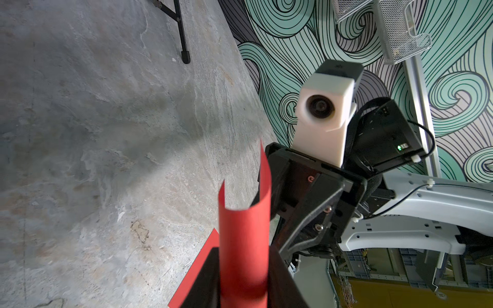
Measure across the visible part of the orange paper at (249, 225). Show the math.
Real size ≈ 2.0 cm
Opposite edges: (219, 225), (269, 226)
Size in the image = √((269 - 219)² + (226 - 225)²) = 50 px
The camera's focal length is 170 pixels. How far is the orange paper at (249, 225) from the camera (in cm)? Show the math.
Depth = focal length × real size / size in the image = 170 × 2.0 / 50 = 6.8 cm
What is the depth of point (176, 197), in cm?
27.1
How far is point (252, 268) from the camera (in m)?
0.067
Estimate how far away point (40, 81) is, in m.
0.181
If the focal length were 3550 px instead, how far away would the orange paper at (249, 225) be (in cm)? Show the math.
Depth = focal length × real size / size in the image = 3550 × 2.0 / 50 = 142.0 cm
